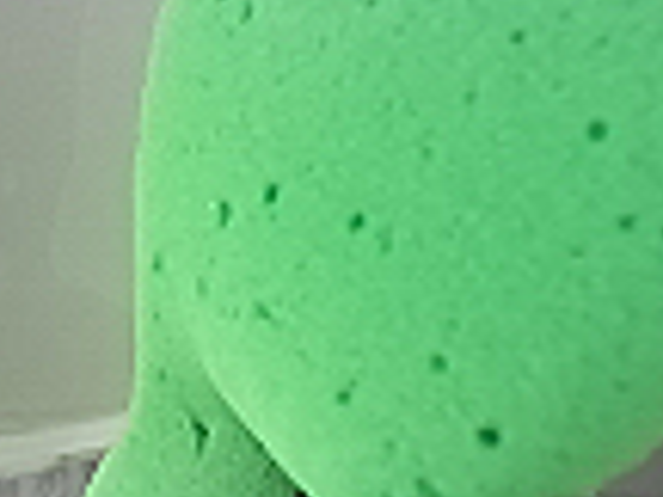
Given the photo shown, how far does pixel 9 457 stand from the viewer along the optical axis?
235mm

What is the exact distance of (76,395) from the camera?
0.843 ft

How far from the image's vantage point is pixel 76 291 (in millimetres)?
250

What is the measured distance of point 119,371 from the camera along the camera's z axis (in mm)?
264

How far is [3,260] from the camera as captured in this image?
231 mm

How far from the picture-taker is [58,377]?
0.824ft

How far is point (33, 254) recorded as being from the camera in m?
0.237
